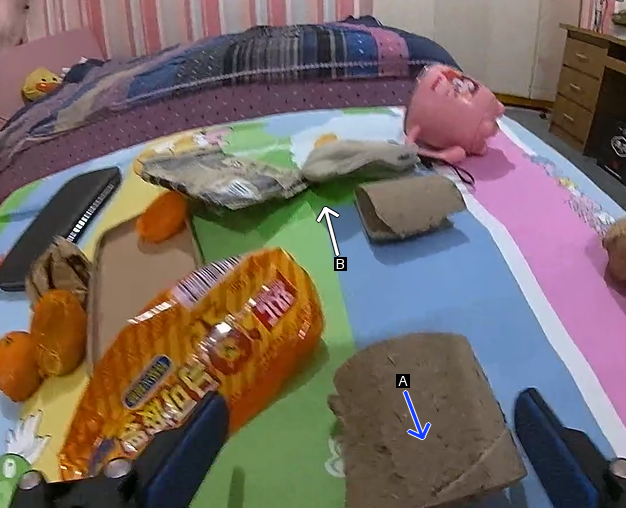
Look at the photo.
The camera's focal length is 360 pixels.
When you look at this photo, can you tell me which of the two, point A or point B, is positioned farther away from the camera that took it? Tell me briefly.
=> Point B is farther.
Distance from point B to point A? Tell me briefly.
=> 17.8 centimeters or so.
